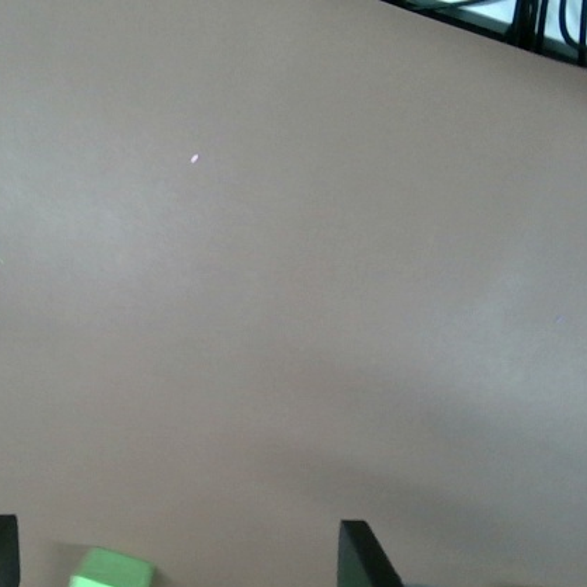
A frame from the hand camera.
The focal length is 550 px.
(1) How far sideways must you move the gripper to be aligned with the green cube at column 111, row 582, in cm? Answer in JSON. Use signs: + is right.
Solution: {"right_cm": -8.1}
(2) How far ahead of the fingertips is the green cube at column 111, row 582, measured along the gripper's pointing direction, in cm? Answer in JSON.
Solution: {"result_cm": 30.3}
